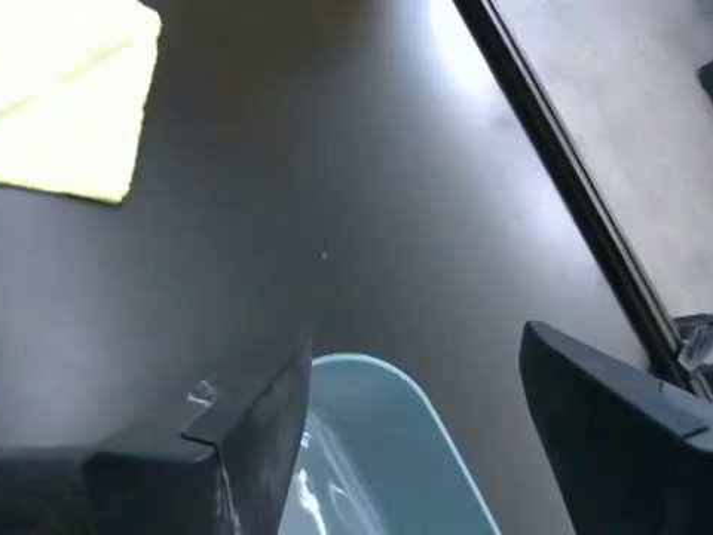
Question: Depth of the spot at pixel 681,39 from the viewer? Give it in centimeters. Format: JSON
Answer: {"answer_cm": 224.1}

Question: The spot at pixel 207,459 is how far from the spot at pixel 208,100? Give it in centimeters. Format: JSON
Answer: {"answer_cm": 36.4}

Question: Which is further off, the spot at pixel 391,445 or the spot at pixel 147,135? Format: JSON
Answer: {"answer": "spot at pixel 147,135"}

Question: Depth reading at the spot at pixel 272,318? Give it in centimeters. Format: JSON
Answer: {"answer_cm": 34.3}

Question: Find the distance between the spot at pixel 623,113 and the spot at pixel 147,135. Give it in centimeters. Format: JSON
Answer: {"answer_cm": 207.7}

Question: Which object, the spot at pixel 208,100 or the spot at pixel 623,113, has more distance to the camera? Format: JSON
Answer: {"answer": "spot at pixel 623,113"}

